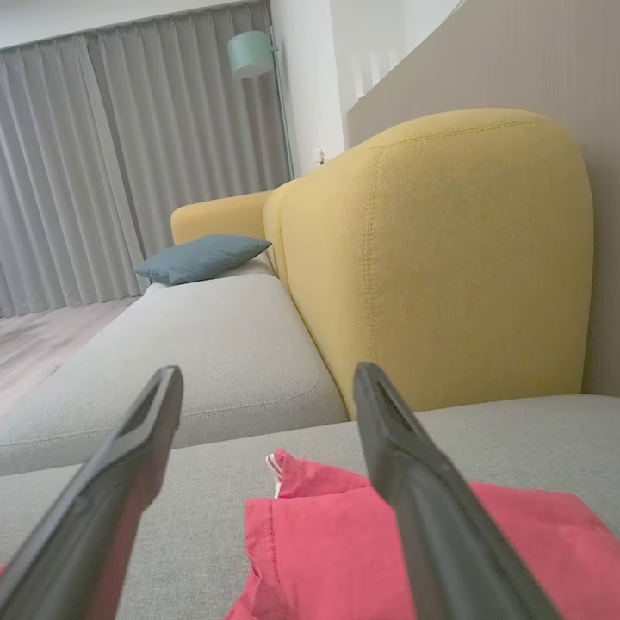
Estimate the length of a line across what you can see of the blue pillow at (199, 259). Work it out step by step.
True span ~ 51.6 cm
Endpoints: (146, 277), (262, 240)
Span in the image = sqrt((262 - 146)**2 + (277 - 240)**2) = 122 px
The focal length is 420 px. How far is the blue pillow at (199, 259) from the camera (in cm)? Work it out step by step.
Depth = focal length * true span / span in the image = 420 * 51.6 / 122 = 177.6 cm
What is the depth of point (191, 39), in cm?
328.8
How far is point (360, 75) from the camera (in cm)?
161.0
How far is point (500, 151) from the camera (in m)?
0.47
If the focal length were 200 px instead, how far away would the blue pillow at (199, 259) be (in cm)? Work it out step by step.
Depth = focal length * true span / span in the image = 200 * 51.6 / 122 = 84.6 cm
